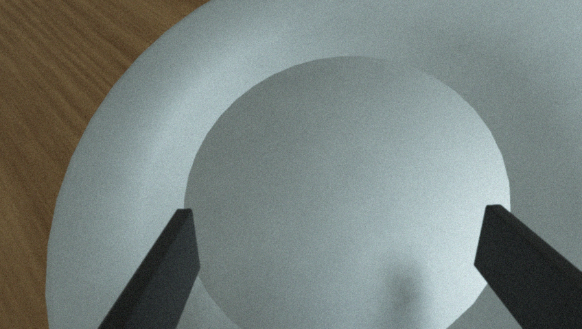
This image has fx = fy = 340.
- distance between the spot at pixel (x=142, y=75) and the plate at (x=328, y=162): 4.1 inches
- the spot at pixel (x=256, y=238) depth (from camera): 5.5 inches
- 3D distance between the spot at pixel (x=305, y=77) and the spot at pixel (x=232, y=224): 3.1 inches
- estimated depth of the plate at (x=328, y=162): 5.8 inches
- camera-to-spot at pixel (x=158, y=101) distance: 6.7 inches
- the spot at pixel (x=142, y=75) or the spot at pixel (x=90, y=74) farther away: the spot at pixel (x=90, y=74)
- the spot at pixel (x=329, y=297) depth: 4.8 inches
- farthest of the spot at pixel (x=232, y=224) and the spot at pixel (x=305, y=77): the spot at pixel (x=305, y=77)
